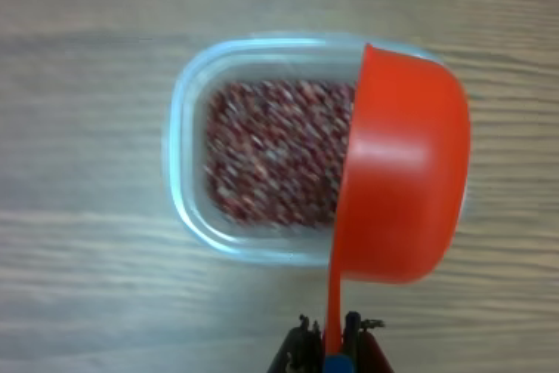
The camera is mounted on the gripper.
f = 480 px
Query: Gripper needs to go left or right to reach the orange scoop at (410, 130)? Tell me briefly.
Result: Relative to the gripper, the orange scoop at (410, 130) is on the right.
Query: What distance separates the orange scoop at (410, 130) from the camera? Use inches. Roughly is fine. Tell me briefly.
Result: Relative to the camera, the orange scoop at (410, 130) sits at a depth of 4 inches.
